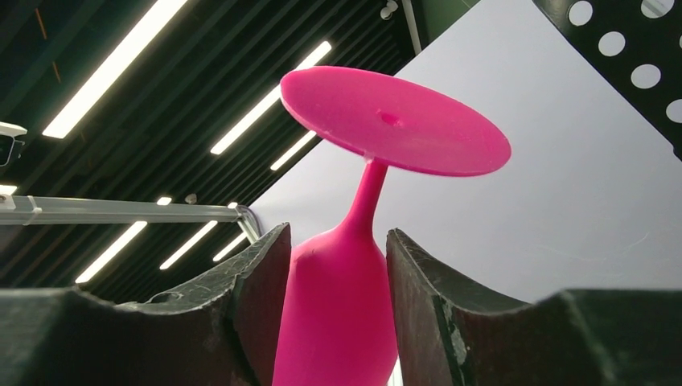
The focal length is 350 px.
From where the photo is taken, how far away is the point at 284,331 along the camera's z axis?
0.15 m

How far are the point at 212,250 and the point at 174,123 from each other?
70.87 inches

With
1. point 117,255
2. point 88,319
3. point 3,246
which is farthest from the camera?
point 117,255

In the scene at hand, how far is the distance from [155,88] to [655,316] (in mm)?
2086

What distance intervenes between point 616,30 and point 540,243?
0.57 m

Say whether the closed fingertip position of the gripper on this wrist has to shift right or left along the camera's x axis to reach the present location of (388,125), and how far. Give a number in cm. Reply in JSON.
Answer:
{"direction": "right", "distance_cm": 1.8}

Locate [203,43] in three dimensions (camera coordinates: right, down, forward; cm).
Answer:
(-72.0, -77.9, 177.9)

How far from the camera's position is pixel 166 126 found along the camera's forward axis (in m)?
1.92

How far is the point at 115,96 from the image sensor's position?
66.49 inches

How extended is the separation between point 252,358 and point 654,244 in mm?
891

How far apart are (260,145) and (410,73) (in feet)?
6.08

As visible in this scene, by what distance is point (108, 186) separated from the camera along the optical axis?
6.577ft

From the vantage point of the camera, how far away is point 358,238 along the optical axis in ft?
0.46

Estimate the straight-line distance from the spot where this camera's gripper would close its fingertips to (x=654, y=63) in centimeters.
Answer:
31.9

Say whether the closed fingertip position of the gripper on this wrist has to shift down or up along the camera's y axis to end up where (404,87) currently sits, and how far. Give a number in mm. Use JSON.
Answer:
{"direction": "up", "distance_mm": 60}

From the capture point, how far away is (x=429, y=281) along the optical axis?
3.44 inches

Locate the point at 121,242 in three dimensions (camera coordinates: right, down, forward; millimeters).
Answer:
(-1608, 351, 2509)

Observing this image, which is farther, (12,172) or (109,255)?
(109,255)

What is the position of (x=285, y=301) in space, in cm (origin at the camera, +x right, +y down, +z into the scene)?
(-2.4, 4.4, 14.4)

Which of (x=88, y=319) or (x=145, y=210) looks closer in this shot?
(x=88, y=319)

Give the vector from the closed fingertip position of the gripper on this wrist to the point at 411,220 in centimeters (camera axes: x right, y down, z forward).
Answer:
(17.1, 4.8, 70.3)

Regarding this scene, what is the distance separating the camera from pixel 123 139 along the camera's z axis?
1837 mm

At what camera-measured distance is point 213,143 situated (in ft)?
7.25

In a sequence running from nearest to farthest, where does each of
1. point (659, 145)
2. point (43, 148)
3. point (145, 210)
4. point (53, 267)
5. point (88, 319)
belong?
point (88, 319) < point (145, 210) < point (659, 145) < point (43, 148) < point (53, 267)

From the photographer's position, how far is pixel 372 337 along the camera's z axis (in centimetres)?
14.4

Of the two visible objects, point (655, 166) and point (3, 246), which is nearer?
point (655, 166)

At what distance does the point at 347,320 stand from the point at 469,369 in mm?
85
